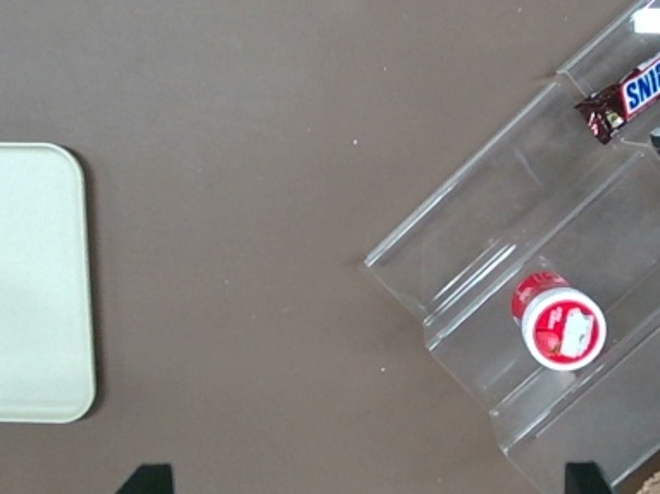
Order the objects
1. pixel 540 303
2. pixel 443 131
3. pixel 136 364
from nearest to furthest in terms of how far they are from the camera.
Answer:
pixel 540 303 → pixel 443 131 → pixel 136 364

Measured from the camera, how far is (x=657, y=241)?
1.850 ft

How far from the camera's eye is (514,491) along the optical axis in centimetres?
61.6

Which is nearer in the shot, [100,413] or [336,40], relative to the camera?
[336,40]

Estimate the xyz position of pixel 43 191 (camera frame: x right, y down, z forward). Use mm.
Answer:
(-245, -48, 632)

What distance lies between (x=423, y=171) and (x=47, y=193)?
32.6 centimetres

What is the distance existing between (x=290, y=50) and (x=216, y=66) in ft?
0.21

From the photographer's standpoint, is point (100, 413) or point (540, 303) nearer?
point (540, 303)

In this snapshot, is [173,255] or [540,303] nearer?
[540,303]

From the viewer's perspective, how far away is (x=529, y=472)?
534 mm

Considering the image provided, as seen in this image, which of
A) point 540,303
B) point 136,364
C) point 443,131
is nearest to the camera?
point 540,303

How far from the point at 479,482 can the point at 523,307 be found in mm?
240

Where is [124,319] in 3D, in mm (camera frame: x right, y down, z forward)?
(-181, 64, 641)

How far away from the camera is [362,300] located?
1.993ft

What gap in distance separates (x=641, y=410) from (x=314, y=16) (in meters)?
0.41

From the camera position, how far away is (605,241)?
0.57 m

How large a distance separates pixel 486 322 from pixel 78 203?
36.9cm

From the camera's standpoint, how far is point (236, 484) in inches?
25.73

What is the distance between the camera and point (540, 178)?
566mm

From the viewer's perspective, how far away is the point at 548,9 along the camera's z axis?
0.55 m

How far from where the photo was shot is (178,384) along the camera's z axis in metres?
0.65

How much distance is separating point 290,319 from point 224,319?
0.193 ft

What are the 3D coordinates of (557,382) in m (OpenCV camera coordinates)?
(0.176, 0.106, 0.515)
